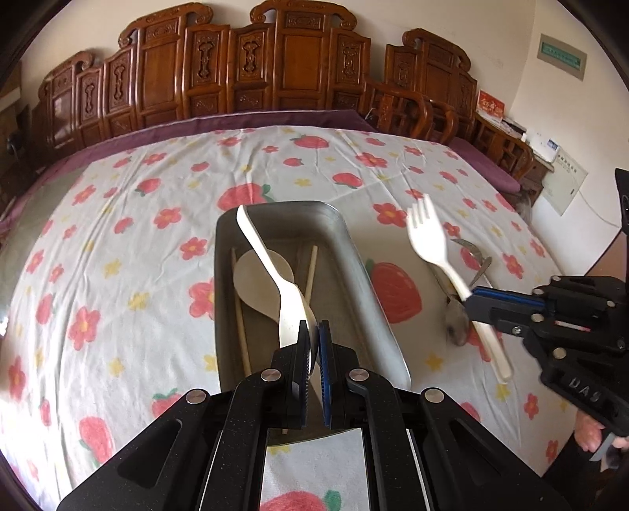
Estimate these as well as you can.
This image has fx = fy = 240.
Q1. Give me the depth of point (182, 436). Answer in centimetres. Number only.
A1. 4.8

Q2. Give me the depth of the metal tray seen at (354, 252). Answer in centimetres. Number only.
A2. 21.0

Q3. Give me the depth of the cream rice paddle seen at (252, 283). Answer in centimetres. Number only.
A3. 21.0

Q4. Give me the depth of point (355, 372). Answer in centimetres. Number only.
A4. 8.1

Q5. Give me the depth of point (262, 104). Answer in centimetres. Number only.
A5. 95.6

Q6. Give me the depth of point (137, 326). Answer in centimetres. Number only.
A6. 18.9

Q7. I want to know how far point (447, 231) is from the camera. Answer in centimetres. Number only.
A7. 33.6

